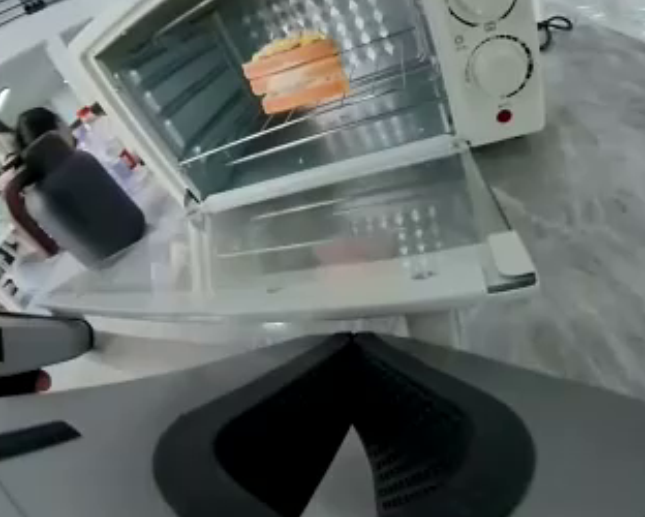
Find the distance between the toast at x=296, y=73 and the camera. (in m)
The camera depth at the toast at x=296, y=73 is 0.270 m.

From this vantage point, how far off is the surface at x=445, y=87 (m)?
The surface at x=445, y=87 appears at a camera distance of 0.211 m.

Checking: how far is the surface at x=509, y=141 from my camera right now (m)?
The depth of the surface at x=509, y=141 is 0.257 m.

Find the distance between the surface at x=100, y=67 and the camera. (in m)
The surface at x=100, y=67 appears at a camera distance of 0.252 m.

Depth check: is the surface at x=253, y=46 in front of the surface at x=635, y=65 from the camera's point of view?
No

